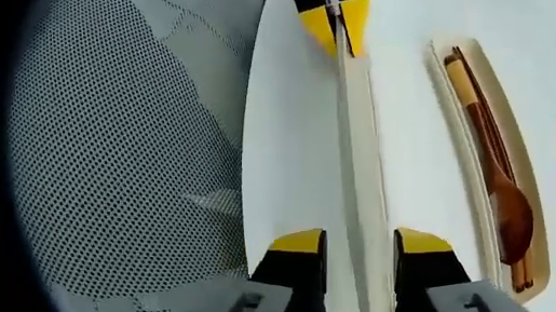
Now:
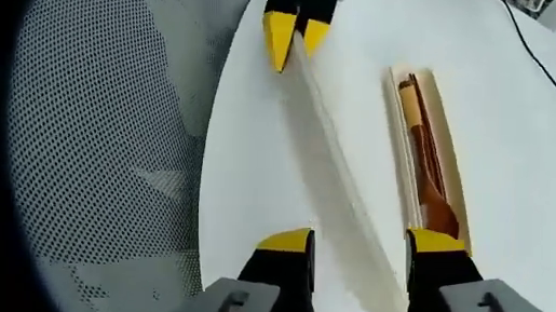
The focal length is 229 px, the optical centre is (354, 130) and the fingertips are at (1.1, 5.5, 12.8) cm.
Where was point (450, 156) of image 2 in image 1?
[515, 136]
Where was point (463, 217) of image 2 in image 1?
[537, 204]
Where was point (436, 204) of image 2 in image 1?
[507, 192]
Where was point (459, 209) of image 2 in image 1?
[532, 197]
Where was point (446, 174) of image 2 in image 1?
[513, 157]
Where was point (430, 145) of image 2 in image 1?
[491, 125]
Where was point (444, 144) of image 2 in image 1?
[505, 120]
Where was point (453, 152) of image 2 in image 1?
[519, 131]
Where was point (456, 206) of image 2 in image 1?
[528, 193]
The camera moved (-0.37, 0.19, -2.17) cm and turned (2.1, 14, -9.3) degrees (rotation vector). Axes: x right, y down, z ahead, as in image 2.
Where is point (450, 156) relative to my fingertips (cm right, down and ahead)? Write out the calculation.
Same point in image 1: (515, 136)
Lens distortion: too large to triangulate
Depth by eye ≈ 20.1 cm
Right of the camera ≈ 9.1 cm
Down from the camera ≈ 2.4 cm
From the fingertips = (right, down, depth) - fingertips = (9.1, 2.4, 20.1) - (1.1, 5.5, 12.8) = (8.0, -3.1, 7.3) cm
Would closing now pinch that exact spot? no
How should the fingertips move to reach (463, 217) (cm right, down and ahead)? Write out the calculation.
Same point in image 1: (537, 204)
Lens distortion: too large to triangulate
Depth by eye ≈ 17.4 cm
Right of the camera ≈ 9.6 cm
Down from the camera ≈ 7.7 cm
From the fingertips = (right, down, depth) - fingertips = (9.6, 7.7, 17.4) - (1.1, 5.5, 12.8) = (8.5, 2.2, 4.6) cm
Would closing now pinch that exact spot? no
